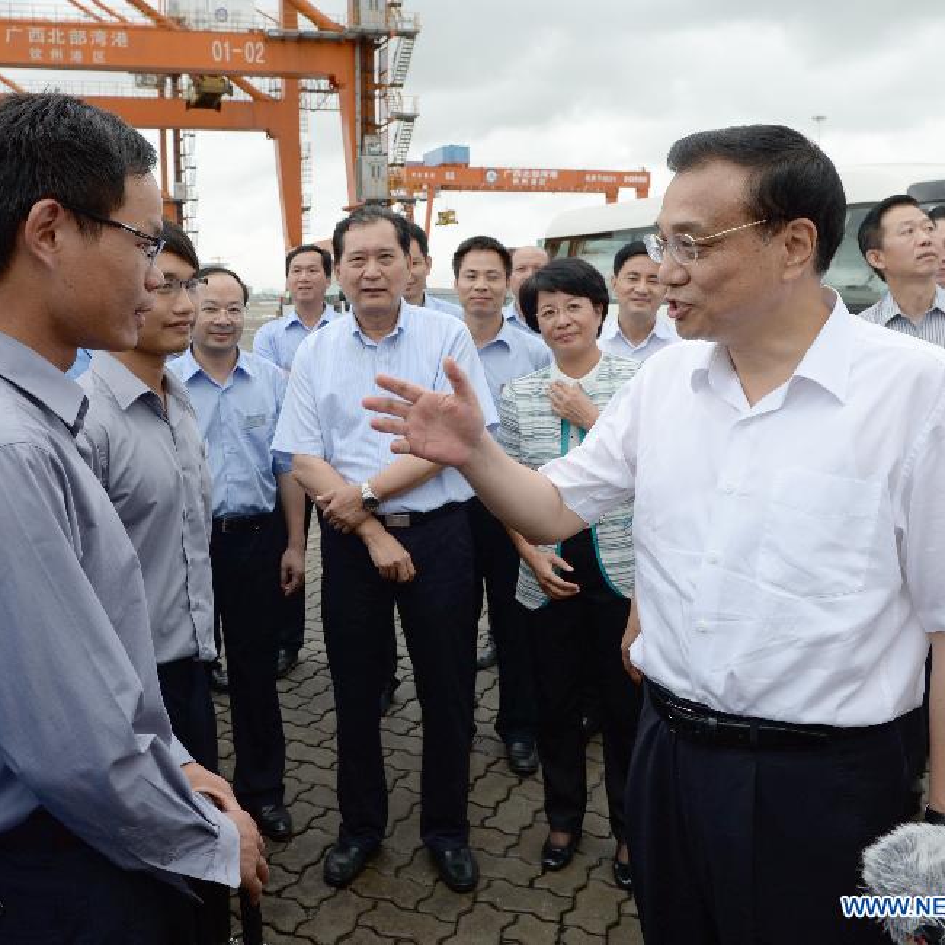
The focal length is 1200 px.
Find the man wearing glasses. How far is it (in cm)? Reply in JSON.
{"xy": [45, 566], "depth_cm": 134.5}
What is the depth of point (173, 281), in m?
2.334
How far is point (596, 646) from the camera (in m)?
2.609
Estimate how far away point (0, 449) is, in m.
1.347
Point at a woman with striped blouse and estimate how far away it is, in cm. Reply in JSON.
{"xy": [577, 564], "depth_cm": 259.4}
